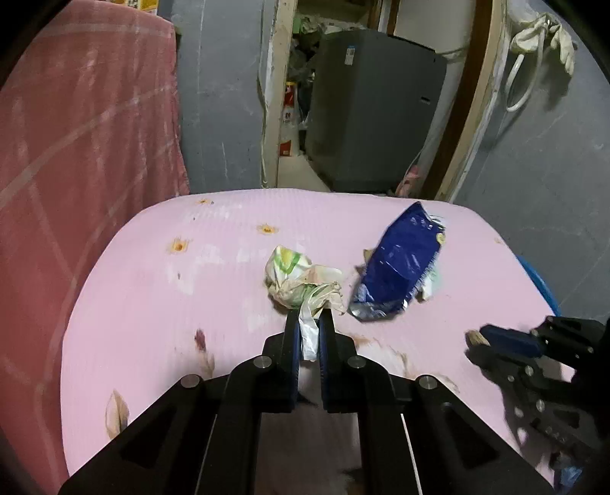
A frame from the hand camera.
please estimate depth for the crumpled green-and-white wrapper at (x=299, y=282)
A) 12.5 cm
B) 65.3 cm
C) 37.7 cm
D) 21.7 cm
A
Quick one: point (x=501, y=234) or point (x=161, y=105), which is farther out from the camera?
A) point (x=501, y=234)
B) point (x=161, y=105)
A
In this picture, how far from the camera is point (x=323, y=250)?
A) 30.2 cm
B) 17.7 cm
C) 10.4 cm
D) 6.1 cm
B
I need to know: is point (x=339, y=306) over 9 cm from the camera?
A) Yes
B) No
A
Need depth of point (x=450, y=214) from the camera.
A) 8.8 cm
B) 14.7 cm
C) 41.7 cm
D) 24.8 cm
D
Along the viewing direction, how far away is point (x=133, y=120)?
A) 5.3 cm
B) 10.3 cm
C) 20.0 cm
C
